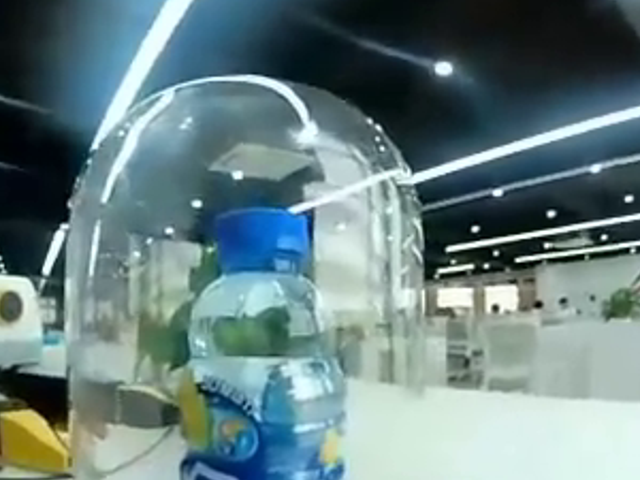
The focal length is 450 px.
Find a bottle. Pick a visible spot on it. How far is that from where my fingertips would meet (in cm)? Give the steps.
Where the fingertips would meet: pixel (298, 468), depth ≈ 12.8 cm
Bottle: pixel (265, 404), depth ≈ 15.4 cm
Forward = object depth - fingertip depth = 15.4 - 12.8 = 2.6 cm
Right of the fingertips ≈ -1.0 cm
Down from the fingertips ≈ -1.3 cm
Distance = sqrt(forward^2 + right^2 + down^2) = sqrt(2.6^2 + (-1.0)^2 + (-1.3)^2) = 3.1 cm
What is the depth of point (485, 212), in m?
5.149
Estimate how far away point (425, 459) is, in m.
0.518
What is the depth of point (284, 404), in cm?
15.6
